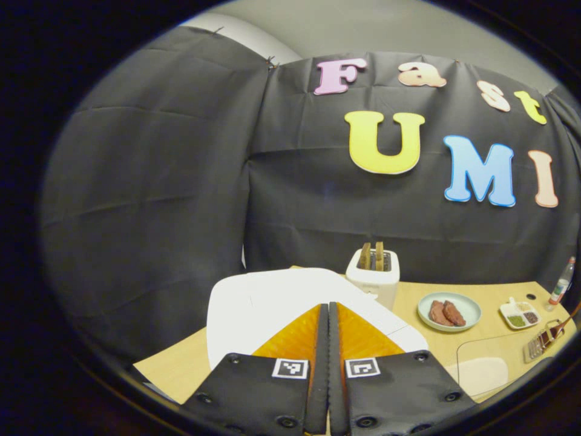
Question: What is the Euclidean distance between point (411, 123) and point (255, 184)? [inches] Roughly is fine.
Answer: 33

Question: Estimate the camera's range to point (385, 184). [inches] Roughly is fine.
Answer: 27

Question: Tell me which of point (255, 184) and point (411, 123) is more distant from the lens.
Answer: point (255, 184)

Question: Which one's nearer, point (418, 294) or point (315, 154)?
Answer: point (418, 294)

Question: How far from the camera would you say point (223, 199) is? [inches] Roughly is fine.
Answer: 37

